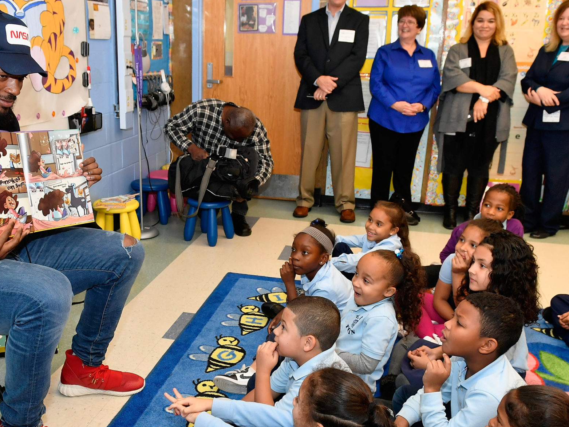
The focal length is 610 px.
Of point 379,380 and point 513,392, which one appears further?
point 379,380

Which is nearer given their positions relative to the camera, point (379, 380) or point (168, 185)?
point (379, 380)

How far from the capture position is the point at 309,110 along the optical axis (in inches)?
199

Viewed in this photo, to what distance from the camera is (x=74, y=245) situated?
214 centimetres

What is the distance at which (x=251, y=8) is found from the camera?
5358 millimetres

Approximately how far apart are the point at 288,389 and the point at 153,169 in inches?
136

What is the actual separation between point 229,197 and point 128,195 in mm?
723

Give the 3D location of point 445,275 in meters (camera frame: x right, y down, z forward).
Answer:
(0.76, 0.30, 2.97)

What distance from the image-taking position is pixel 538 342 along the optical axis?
312 centimetres

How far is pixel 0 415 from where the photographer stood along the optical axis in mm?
2101

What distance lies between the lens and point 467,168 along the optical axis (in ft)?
16.3

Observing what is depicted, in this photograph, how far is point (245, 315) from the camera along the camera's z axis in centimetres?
314

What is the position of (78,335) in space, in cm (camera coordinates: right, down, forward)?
(-79, 47, 228)

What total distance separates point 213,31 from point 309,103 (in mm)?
1205

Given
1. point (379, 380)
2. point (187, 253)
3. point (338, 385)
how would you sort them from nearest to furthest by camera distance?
point (338, 385)
point (379, 380)
point (187, 253)

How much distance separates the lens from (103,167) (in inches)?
165

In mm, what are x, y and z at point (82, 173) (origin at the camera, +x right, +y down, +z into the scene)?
(-702, -140, 2085)

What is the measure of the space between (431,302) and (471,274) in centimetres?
67

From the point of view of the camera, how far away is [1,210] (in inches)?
70.8

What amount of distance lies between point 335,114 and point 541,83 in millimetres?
1510

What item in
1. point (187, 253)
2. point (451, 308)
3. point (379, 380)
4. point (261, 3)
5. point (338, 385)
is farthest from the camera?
point (261, 3)

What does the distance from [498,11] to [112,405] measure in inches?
154

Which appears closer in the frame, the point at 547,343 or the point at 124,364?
the point at 124,364
